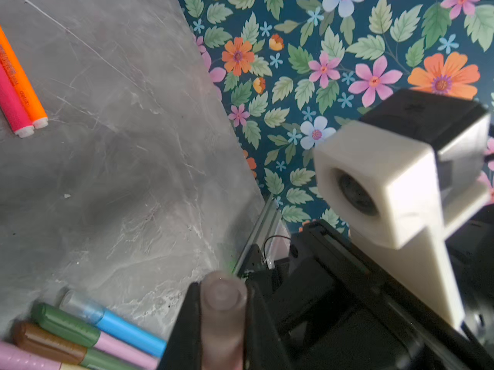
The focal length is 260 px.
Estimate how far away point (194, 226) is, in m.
0.405
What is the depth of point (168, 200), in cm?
37.7
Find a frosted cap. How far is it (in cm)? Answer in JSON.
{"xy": [78, 305], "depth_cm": 22.4}
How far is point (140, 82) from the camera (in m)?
0.408
